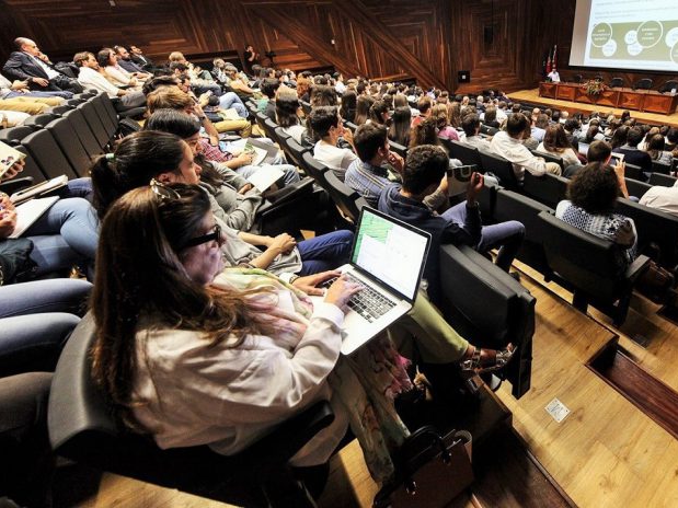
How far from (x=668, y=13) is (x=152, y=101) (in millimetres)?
10510

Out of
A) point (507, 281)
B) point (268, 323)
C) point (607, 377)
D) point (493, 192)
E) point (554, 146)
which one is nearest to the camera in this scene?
point (268, 323)

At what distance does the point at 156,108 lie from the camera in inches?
79.8

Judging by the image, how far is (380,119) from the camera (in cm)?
341

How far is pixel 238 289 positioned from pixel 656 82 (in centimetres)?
1123

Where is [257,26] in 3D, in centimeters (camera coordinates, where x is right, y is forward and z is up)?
(-174, 758, 490)

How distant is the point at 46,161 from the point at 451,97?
8.70 metres

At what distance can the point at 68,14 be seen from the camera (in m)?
6.27

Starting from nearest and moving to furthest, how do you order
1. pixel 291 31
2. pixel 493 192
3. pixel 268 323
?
pixel 268 323, pixel 493 192, pixel 291 31

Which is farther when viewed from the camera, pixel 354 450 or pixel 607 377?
pixel 607 377

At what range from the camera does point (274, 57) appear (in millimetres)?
7896

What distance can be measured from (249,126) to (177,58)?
3.23 metres

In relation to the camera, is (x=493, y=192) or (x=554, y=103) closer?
(x=493, y=192)

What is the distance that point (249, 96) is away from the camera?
17.7ft

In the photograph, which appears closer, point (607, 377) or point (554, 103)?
point (607, 377)

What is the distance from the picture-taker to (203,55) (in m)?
7.25

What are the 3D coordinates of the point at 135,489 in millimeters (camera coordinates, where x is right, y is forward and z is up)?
(-684, 1189, -795)

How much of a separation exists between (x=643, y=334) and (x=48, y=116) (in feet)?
13.2

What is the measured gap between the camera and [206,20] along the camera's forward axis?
283 inches

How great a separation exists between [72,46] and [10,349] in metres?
7.86

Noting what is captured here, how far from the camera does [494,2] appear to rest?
9.43 metres

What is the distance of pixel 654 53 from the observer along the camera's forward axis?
7849mm

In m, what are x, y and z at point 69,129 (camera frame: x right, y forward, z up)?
(-1.92, 2.54, 0.89)
